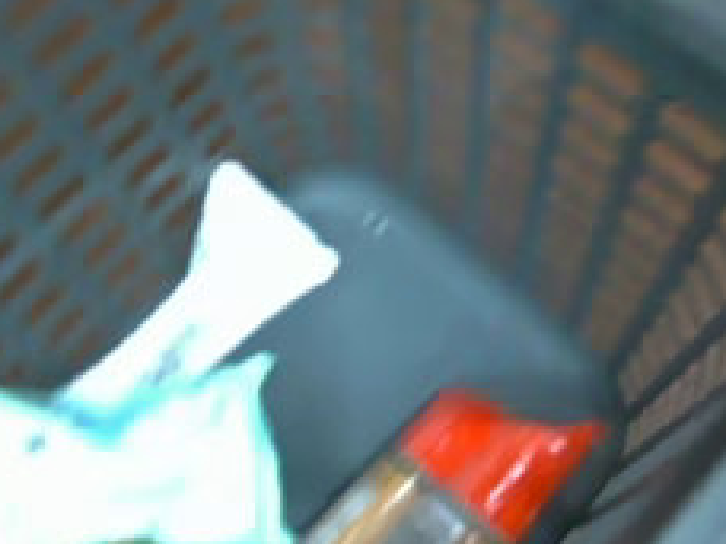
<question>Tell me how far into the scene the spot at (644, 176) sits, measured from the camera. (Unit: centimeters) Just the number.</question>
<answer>36.4</answer>
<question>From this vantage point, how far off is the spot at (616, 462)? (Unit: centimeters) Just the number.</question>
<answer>48.0</answer>
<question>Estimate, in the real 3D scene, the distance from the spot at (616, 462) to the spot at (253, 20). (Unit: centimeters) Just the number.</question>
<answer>25.8</answer>
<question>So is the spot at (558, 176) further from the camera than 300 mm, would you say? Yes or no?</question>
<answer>Yes.</answer>
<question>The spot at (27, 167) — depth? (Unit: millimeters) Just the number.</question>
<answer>405</answer>
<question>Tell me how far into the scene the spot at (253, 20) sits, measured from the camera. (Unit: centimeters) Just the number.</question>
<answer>43.8</answer>
